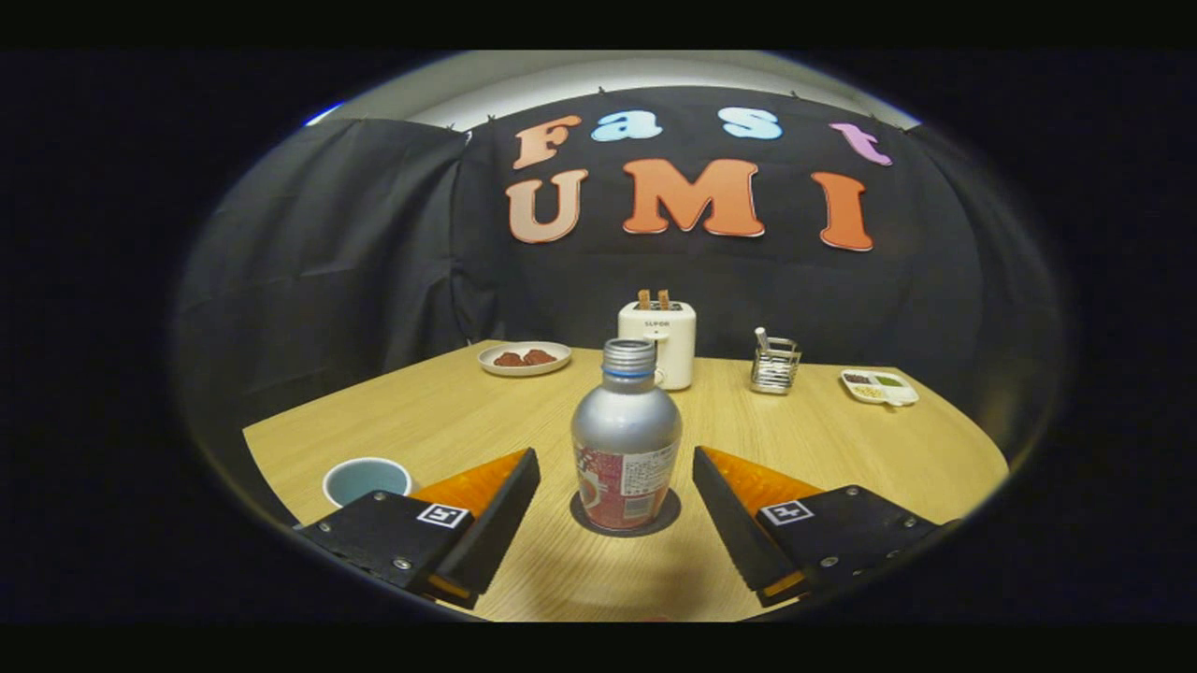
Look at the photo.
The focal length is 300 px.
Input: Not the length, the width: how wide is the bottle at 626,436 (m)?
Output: 0.070
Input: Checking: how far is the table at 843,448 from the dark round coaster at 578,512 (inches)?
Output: 13.8
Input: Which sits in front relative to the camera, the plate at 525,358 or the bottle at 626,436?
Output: bottle
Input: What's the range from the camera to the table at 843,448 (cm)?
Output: 28.4
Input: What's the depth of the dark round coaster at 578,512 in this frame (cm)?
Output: 23.8
